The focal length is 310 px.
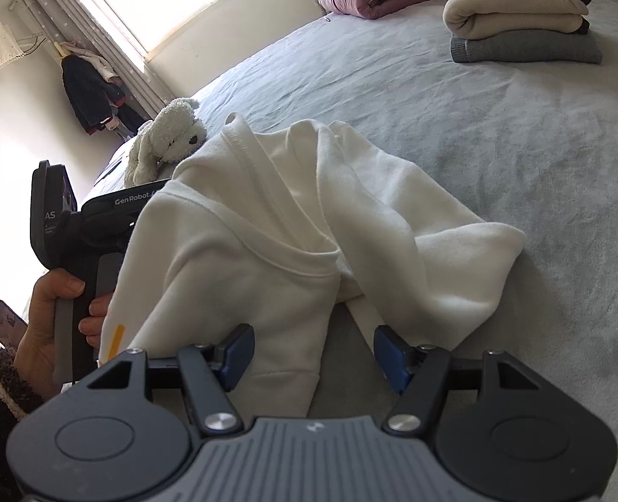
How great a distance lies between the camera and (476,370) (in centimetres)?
7.8

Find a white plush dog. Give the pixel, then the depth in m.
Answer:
(168, 141), 0.566 m

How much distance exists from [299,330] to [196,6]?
275.8cm

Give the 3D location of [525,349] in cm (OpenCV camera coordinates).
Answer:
(9.9, 4.5, 11.3)

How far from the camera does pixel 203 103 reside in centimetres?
95.5

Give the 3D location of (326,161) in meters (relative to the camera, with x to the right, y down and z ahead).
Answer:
(0.009, -0.044, 0.152)

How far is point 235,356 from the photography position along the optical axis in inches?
3.93

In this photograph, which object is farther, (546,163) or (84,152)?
(84,152)

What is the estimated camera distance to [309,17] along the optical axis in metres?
1.864

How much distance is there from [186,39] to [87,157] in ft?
4.004

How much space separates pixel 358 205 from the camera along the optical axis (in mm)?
133

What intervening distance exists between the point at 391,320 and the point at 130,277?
0.113m

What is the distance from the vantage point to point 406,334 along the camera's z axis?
0.407 ft

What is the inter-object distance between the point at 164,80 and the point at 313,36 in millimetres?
1915

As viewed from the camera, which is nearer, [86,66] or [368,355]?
[368,355]

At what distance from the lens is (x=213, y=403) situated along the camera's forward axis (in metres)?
0.062

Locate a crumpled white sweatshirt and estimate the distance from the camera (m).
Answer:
(293, 212), 0.156 m

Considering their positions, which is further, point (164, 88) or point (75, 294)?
point (164, 88)

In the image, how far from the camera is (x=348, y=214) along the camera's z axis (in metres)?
0.132

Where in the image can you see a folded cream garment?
[516, 10]
